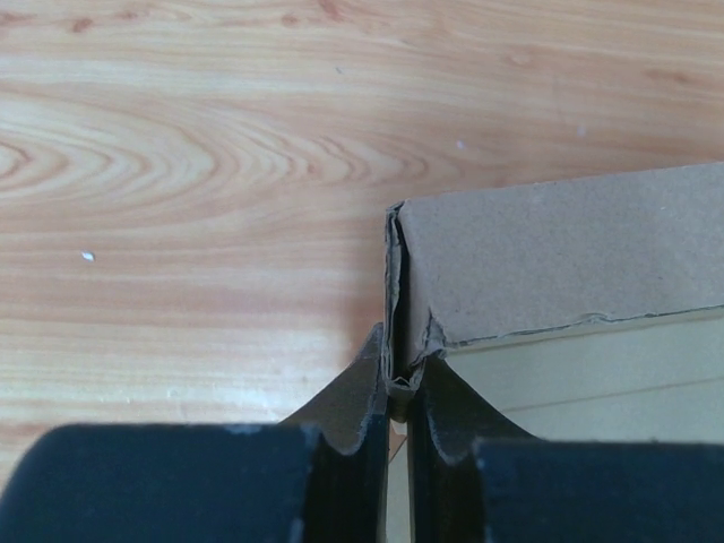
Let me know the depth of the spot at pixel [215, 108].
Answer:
240 millimetres
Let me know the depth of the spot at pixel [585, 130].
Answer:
242 millimetres
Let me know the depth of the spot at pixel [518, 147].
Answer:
241 millimetres
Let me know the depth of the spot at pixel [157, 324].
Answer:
236 millimetres
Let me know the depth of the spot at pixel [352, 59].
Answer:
241 millimetres
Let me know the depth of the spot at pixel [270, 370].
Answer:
236 millimetres
